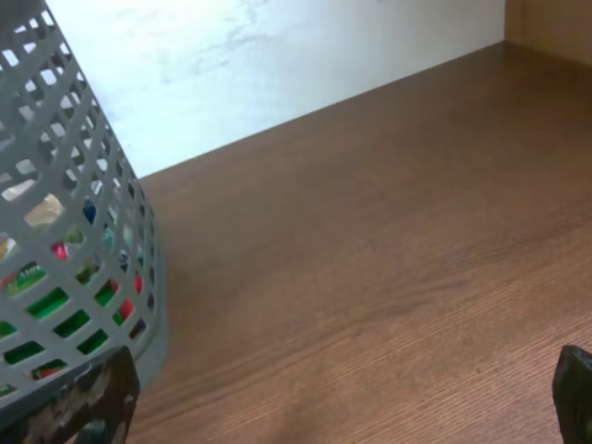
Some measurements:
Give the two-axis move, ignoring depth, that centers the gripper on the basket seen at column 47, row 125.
183mm left and 24mm up, then it's aligned.
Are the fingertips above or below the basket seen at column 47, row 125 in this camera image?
In the camera image, the fingertips are below the basket seen at column 47, row 125.
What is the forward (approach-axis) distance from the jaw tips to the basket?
Looks like 168mm.
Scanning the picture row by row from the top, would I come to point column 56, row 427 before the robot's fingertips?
No.
